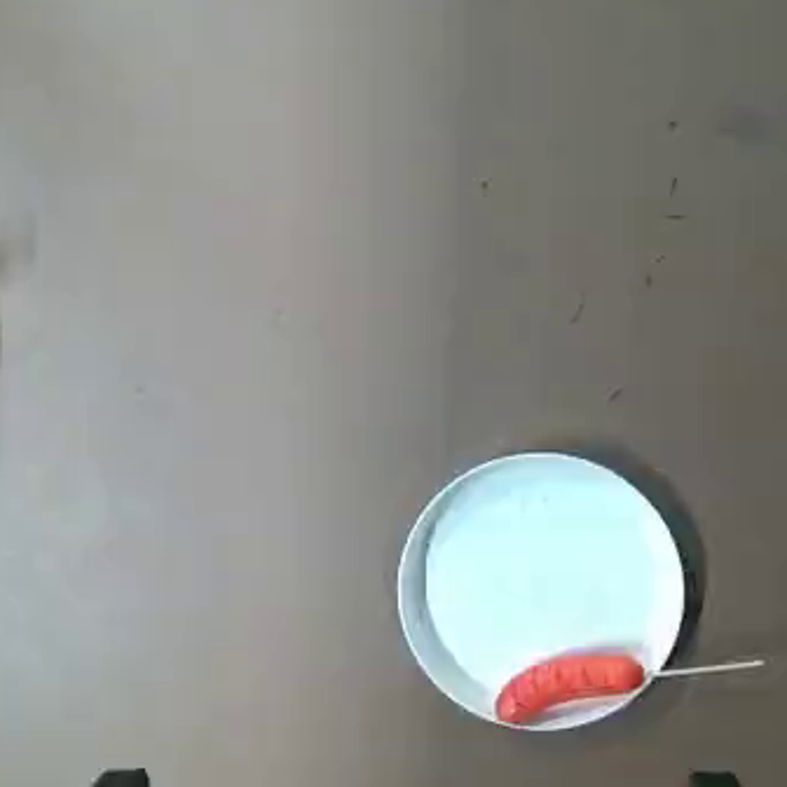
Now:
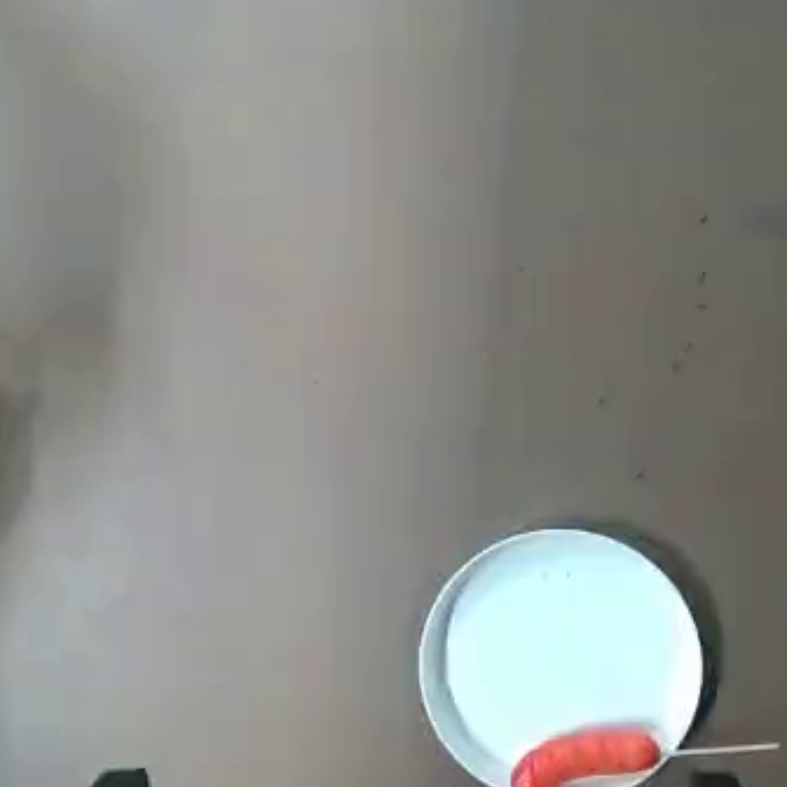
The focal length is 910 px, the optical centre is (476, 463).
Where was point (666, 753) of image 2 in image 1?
[650, 674]
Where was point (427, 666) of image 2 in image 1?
[406, 596]
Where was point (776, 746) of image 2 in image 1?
[760, 663]
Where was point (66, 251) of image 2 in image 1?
[14, 188]
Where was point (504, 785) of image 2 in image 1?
[489, 713]
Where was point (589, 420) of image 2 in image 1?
[560, 340]
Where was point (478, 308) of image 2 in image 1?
[442, 228]
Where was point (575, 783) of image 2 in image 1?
[559, 707]
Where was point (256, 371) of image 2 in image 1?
[217, 304]
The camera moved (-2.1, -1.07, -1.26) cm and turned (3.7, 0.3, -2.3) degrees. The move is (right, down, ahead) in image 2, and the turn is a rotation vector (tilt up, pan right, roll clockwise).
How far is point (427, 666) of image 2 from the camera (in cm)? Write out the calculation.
Match in image 1: (406, 596)
Lens distortion: small
Without the rotation = (406, 596) rotated by (-3.7, -0.3, 2.3) degrees = (394, 654)
Parallax in x = 394 - 427 = -33 px
Pixels from centre = 394 - 476 = -82 px
Depth = (focal length · move right - pixels from centre · move ahead) / parallax = (910 · (-2.1) - (-82) · (-1.26)) / (-33) = (-1911 - 103.32) / (-33) = -2014.32 / (-33) = 61.0 cm
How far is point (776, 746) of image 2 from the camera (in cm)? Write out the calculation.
Match in image 1: (760, 663)
Lens distortion: small
Without the rotation = (760, 663) rotated by (-3.7, -0.3, 2.3) degrees = (750, 737)
Parallax in x = 750 - 776 = -26 px
Pixels from centre = 750 - 476 = 274 px
Depth = (focal length · move right - pixels from centre · move ahead) / parallax = (910 · (-2.1) - 274 · (-1.26)) / (-26) = (-1911 - (-345.24)) / (-26) = -1565.76 / (-26) = 60.2 cm
